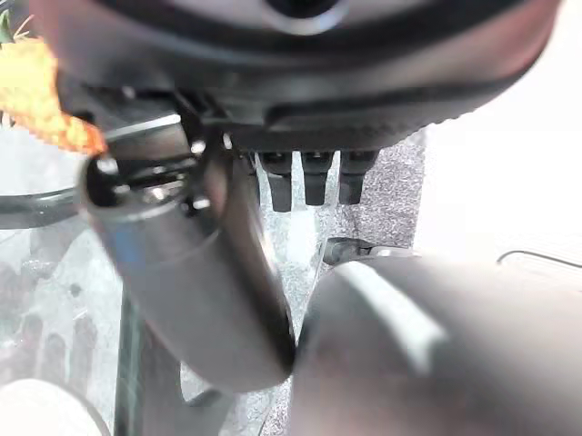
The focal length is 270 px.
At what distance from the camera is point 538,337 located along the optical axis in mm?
56

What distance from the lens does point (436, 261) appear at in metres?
0.10

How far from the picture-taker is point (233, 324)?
0.07 meters

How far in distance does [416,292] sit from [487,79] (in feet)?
0.18

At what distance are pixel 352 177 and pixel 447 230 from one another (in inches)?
21.17

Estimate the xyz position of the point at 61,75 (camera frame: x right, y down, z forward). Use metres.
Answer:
(-0.038, -0.026, 0.047)

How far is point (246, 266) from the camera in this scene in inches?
2.49

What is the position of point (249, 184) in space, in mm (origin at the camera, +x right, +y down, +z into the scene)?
(-9, -10, 67)

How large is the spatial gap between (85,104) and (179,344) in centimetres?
5.6

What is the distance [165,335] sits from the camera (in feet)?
0.22

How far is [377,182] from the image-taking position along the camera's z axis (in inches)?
25.42

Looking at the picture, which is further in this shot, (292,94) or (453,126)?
(453,126)

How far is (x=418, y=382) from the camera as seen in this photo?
0.180 ft

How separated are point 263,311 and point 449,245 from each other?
609mm

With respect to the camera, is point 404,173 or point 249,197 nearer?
point 249,197

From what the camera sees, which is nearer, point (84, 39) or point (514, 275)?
point (84, 39)

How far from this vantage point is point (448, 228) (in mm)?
578

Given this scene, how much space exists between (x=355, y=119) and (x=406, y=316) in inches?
1.99

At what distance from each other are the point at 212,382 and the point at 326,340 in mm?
36

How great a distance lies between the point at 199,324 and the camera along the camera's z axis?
0.214ft

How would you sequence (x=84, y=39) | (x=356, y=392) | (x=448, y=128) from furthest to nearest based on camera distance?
(x=448, y=128), (x=356, y=392), (x=84, y=39)

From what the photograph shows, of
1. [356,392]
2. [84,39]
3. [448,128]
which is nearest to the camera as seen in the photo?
[84,39]

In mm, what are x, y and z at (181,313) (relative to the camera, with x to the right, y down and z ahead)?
(-24, 20, 62)
